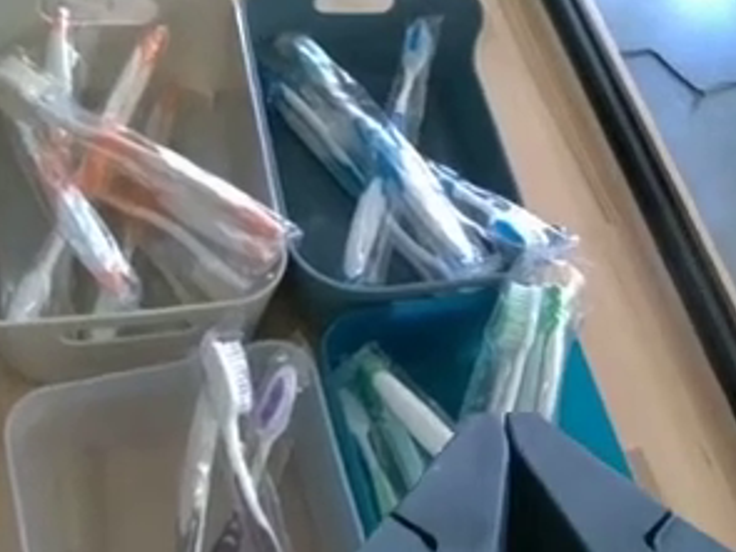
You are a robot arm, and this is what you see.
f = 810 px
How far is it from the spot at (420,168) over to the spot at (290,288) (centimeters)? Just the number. 9.7
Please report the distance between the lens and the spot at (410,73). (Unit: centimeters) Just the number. 46.9
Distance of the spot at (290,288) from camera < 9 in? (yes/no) No.
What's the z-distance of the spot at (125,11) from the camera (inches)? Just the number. 17.6
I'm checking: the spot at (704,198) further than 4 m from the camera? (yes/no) No.
